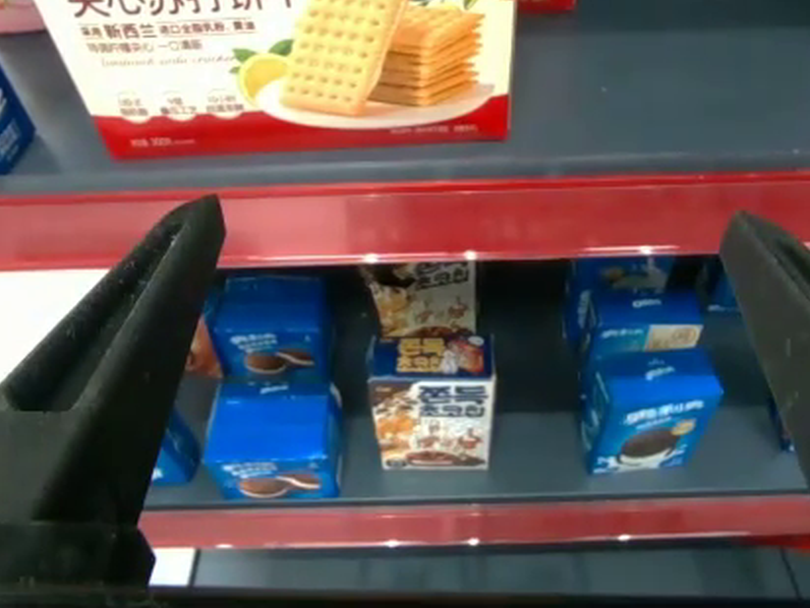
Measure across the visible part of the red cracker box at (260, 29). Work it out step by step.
Physical size ≈ 20.0 cm
Endpoints: (50, 29), (512, 29)
Apparent size = 512 - 50 = 462 px
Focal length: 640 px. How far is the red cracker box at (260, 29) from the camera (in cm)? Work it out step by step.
Distance = focal length × physical size / apparent size = 640 × 20.0 / 462 = 27.7 cm
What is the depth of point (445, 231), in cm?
31.8
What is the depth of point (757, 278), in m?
0.114
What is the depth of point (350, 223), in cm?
31.8
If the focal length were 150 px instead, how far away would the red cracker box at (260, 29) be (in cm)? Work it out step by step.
Distance = focal length × physical size / apparent size = 150 × 20.0 / 462 = 6.5 cm
